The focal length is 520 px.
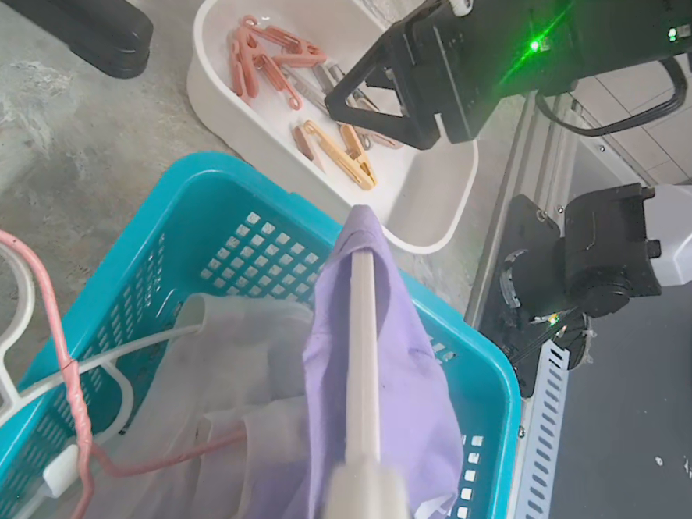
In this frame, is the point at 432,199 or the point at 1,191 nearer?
the point at 1,191

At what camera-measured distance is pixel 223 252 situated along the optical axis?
33.1 centimetres

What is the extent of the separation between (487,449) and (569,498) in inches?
8.09

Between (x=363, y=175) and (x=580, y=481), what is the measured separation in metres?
0.336

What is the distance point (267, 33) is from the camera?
441 mm

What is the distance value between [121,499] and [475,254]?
37.5 cm

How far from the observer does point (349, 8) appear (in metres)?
0.427

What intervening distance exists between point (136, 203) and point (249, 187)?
0.359 feet

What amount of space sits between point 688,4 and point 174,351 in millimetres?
283

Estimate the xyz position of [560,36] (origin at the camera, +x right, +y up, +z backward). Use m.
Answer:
(0.109, 0.106, -0.254)

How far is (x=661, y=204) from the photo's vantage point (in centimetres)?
40.1

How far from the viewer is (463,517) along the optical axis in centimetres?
32.9

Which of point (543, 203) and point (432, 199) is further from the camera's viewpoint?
point (543, 203)

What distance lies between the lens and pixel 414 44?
0.289 meters

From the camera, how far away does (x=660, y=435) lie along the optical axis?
582mm

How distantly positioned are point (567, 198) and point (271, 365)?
455 millimetres

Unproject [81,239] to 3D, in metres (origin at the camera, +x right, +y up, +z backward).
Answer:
(-0.165, 0.013, -0.334)

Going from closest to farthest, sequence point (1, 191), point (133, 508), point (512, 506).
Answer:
1. point (133, 508)
2. point (1, 191)
3. point (512, 506)

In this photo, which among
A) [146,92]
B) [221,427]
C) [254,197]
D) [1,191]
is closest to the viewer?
[221,427]

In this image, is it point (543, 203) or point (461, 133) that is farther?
point (543, 203)

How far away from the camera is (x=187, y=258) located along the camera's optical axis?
1.091ft

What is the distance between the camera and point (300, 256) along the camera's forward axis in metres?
0.321

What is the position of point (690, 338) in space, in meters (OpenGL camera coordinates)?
(0.448, -0.095, -0.672)
